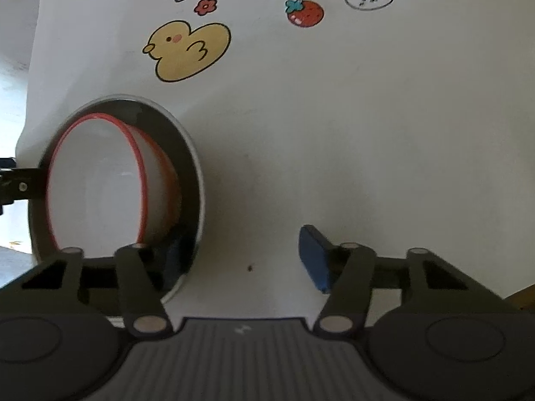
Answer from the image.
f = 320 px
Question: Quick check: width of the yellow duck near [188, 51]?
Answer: Maybe 6.1 cm.

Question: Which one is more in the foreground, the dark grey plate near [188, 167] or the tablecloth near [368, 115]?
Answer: The dark grey plate, it seems.

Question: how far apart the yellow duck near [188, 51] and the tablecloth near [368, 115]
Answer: Close to 13.8 cm.

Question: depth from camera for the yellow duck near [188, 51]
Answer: Maybe 22.9 cm.

